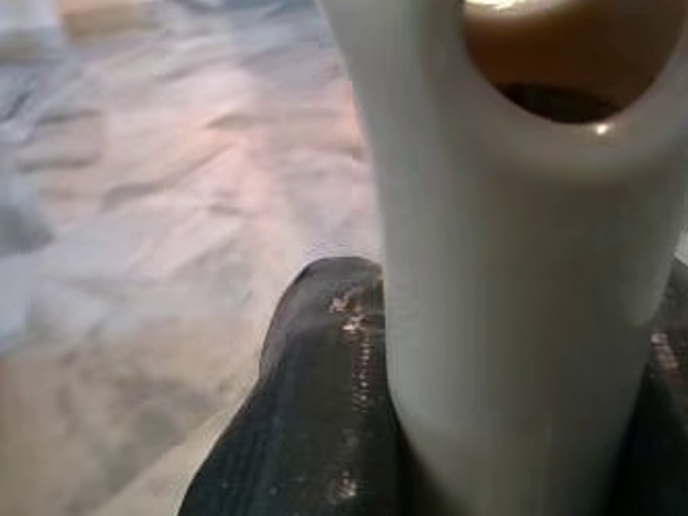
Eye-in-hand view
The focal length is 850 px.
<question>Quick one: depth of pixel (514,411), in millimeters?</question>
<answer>61 millimeters</answer>
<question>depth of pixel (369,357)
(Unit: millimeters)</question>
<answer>71 millimeters</answer>
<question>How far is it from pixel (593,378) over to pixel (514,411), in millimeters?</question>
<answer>6 millimeters</answer>
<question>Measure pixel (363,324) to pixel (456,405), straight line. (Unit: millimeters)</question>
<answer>14 millimeters</answer>
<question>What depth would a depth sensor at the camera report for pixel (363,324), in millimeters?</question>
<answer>74 millimeters</answer>
